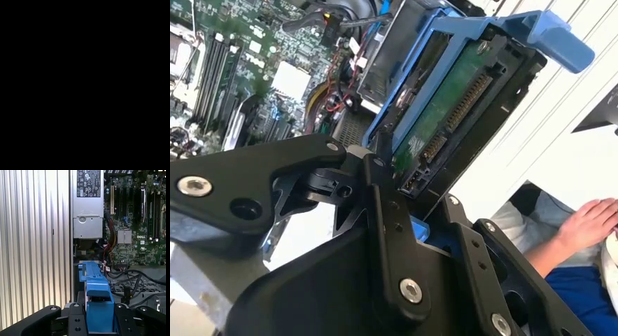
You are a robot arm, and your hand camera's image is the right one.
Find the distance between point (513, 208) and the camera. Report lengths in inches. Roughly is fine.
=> 37
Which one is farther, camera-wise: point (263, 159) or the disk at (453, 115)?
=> disk at (453, 115)
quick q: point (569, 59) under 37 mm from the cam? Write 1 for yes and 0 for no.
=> 0
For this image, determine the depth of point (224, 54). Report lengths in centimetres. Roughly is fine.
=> 39
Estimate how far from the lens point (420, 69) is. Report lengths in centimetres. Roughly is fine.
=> 17
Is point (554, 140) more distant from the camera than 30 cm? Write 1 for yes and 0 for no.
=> 1
